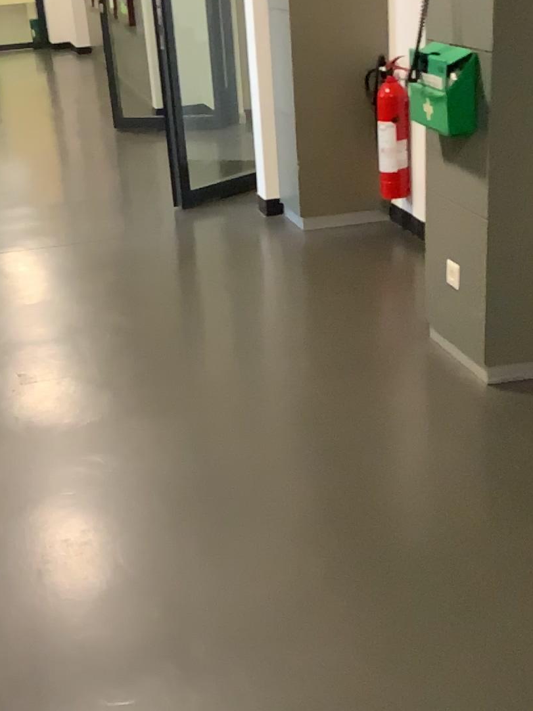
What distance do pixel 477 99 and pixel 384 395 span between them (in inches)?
39.2

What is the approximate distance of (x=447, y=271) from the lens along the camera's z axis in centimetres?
369

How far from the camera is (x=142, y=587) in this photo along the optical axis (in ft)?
8.44

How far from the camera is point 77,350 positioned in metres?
4.05

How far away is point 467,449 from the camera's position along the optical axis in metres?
3.11

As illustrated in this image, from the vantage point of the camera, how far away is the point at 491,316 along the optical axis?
3412 mm

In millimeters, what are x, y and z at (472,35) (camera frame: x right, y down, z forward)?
(640, -996, 3252)

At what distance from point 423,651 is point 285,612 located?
0.34 metres

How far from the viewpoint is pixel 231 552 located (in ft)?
8.83

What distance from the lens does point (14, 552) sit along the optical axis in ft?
9.03

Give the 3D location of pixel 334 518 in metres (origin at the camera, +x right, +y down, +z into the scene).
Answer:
(0.18, 0.44, 2.81)

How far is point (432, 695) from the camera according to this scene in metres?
2.14

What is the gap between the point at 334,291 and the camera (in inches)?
176

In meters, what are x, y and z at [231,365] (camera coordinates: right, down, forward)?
(-0.13, 0.04, 3.82)
